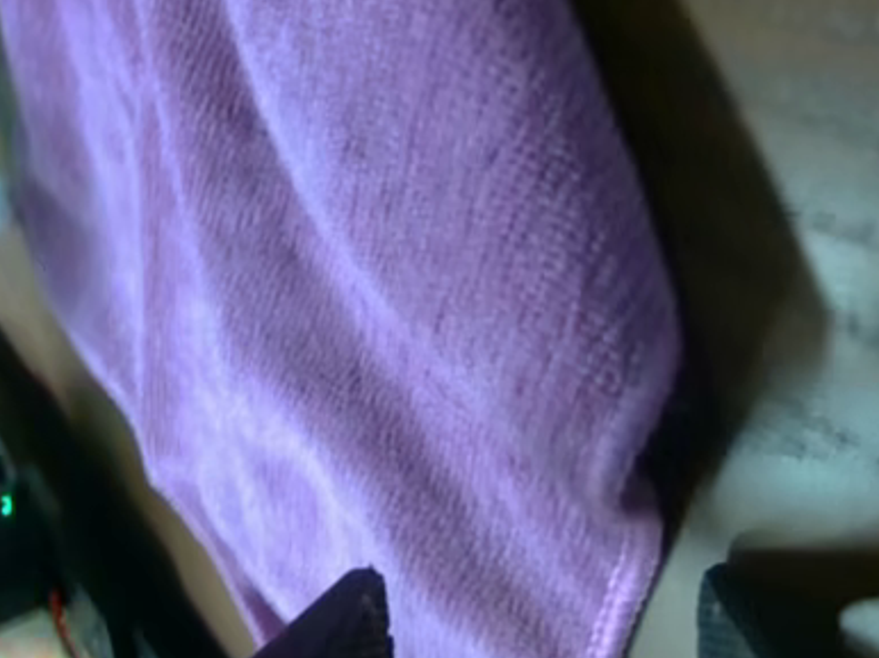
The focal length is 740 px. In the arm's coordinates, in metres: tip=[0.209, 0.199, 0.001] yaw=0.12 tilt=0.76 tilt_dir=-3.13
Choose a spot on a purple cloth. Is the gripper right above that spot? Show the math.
Purple cloth: pixel (340, 228)
Going straight down, the gripper lands at: (596, 580)
Gap right in the image: about -0.050 m
Gap up in the image: about 0.043 m
Image right, in the arm's axes = (cos(yaw), sin(yaw)) = (cos(0.12), sin(0.12)) = (0.993, 0.120)
Image up, in the arm's axes = (-sin(yaw), cos(yaw)) = (-0.120, 0.993)
Move = gap right * image right + gap up * image up = -0.050 * (0.993, 0.120) + 0.043 * (-0.120, 0.993) = (-0.055, 0.037) m
Target = tip + move = (0.209, 0.199) + (-0.055, 0.037) = (0.154, 0.236) m
Length of the move = sqrt((-0.055)^2 + 0.037^2) = 0.066 m
Lined up (within 0.02 m)? 0.066 >= 0.02, so no
